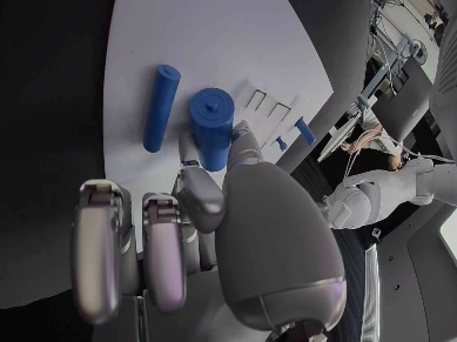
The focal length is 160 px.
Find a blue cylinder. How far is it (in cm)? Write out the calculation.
Pixel: (210, 109)
Endpoints: (193, 129), (232, 129)
Apparent size = 232 − 193 = 39 px
Actual size ≈ 2.8 cm
Distance from the camera = focal length × actual size / apparent size = 160 × 2.8 / 39 = 11.5 cm
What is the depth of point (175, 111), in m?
0.116
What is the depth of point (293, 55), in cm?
14.2
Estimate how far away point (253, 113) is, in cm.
15.6
